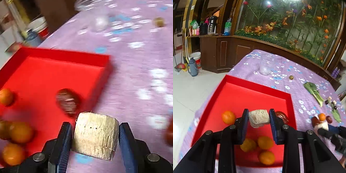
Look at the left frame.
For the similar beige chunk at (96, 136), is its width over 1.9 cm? Yes.
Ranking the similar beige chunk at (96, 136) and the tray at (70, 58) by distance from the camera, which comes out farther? The tray lies farther out.
